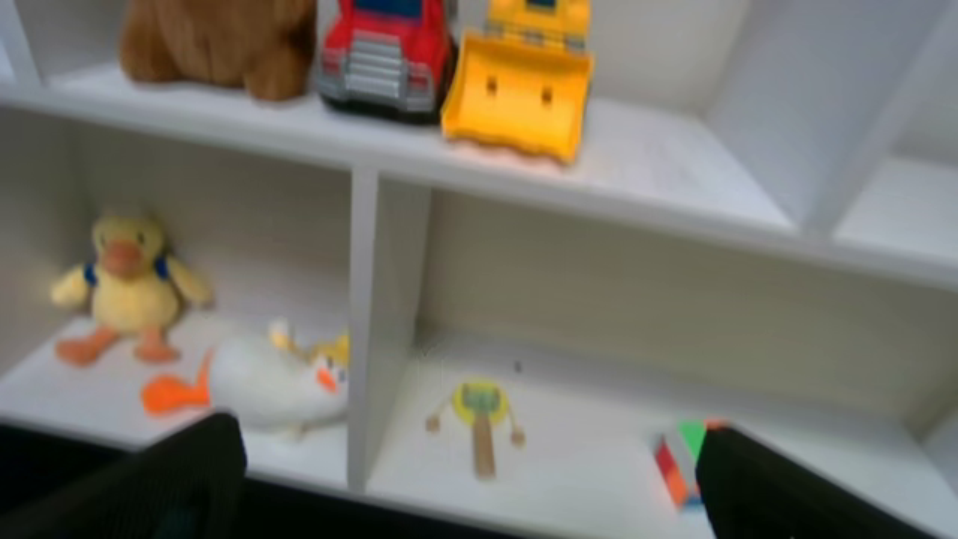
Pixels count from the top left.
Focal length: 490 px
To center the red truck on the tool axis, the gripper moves 5.1 cm left and 5.4 cm up.
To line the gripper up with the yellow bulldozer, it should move 2.3 cm right and 3.8 cm up.
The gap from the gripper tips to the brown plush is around 27.3 cm.
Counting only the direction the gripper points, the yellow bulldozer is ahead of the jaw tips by 22.4 cm.
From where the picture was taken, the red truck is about 26.7 cm away.
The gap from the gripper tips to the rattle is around 35.8 cm.
